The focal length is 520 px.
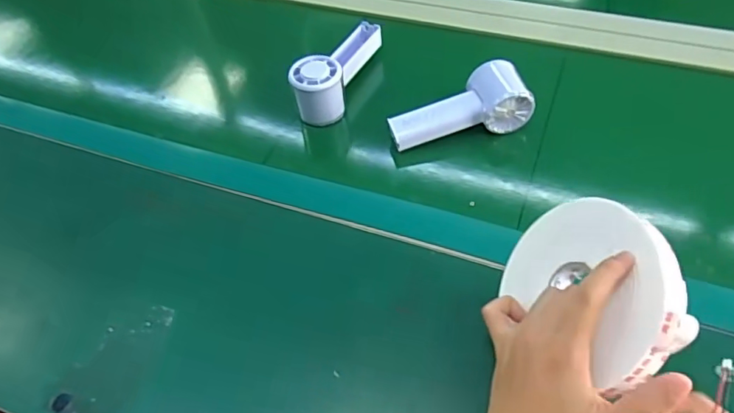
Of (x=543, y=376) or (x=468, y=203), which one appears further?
(x=468, y=203)

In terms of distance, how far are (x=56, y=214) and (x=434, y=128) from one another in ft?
1.261

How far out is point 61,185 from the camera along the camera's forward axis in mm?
531

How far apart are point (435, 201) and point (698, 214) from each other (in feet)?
3.130

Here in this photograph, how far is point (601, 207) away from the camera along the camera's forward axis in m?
0.361

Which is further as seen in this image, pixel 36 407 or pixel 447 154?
pixel 447 154

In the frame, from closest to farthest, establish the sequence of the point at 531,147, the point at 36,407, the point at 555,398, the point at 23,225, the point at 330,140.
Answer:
the point at 555,398 < the point at 36,407 < the point at 23,225 < the point at 330,140 < the point at 531,147

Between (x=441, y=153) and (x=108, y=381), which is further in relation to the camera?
(x=441, y=153)

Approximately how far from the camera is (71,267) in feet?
1.629

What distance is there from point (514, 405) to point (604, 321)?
3.07 inches

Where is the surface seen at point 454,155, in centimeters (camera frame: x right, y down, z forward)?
(9.7, -5.6, 57.2)

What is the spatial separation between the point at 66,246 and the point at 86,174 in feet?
0.252

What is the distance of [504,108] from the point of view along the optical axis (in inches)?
21.06

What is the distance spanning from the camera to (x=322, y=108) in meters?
0.588

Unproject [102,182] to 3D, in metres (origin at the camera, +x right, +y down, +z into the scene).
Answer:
(-0.266, -0.025, 0.536)

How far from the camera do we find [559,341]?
32.0 cm

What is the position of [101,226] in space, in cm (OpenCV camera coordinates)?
(-25.9, 1.9, 52.2)

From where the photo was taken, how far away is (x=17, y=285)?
501mm

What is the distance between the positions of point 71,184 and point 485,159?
43.1cm

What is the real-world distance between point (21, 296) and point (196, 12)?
118.7 centimetres

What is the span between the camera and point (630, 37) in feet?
2.302

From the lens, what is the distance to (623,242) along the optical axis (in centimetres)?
33.8

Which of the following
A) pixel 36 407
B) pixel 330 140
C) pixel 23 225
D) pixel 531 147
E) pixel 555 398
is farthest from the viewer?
pixel 531 147
